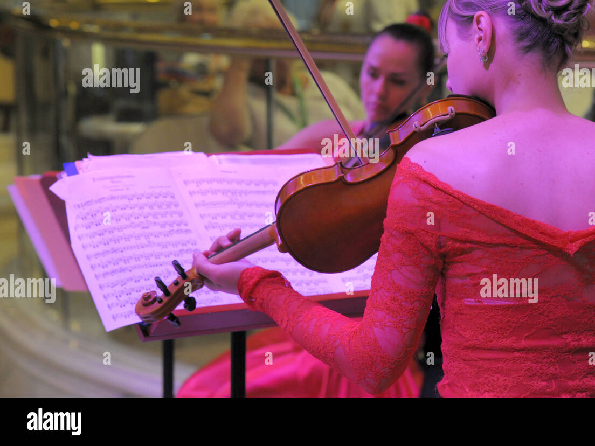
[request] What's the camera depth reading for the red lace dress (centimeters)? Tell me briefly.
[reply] The red lace dress has a depth from the camera of 155 centimeters.
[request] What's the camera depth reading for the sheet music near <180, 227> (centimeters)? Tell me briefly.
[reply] The sheet music near <180, 227> has a depth from the camera of 190 centimeters.
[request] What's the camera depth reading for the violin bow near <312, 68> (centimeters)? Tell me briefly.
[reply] The violin bow near <312, 68> has a depth from the camera of 173 centimeters.
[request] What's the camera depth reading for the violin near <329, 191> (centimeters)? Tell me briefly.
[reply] The violin near <329, 191> has a depth from the camera of 167 centimeters.
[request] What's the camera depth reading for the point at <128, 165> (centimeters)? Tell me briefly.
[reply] The point at <128, 165> has a depth from the camera of 194 centimeters.
